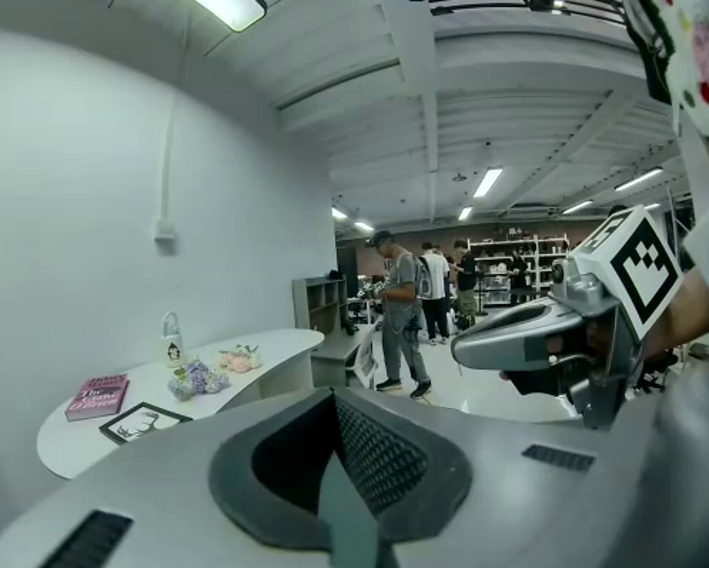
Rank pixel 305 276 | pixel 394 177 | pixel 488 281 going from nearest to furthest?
pixel 305 276 → pixel 394 177 → pixel 488 281

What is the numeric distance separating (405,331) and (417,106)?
222.4cm

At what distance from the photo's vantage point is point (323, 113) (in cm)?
145.8

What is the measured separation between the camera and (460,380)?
233.0 cm

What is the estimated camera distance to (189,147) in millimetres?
809

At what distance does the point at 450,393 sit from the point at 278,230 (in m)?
2.331

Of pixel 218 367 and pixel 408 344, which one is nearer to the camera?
pixel 218 367

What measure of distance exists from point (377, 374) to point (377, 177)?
298.2 centimetres

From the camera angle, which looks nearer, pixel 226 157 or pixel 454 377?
pixel 226 157

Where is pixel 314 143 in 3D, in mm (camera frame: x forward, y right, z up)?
(2149, -425, 1607)

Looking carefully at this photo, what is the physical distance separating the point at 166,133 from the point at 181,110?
19.6cm

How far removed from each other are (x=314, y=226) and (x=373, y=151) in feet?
4.664

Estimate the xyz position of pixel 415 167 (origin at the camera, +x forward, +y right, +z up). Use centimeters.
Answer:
(306.0, 97.8, 179.6)

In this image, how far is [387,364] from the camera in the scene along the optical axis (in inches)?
90.48

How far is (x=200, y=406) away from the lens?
1.398 feet

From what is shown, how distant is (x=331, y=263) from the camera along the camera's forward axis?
2412 millimetres

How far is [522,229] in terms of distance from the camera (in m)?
4.744

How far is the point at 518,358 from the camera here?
0.142 meters

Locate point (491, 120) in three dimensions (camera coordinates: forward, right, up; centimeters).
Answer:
(184.5, 155.5, 178.4)

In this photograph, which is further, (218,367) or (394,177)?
(394,177)

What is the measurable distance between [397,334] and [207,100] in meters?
2.442

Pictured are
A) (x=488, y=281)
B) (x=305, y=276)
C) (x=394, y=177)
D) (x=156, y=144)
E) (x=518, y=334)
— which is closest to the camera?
(x=518, y=334)

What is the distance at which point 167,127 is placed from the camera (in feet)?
2.209
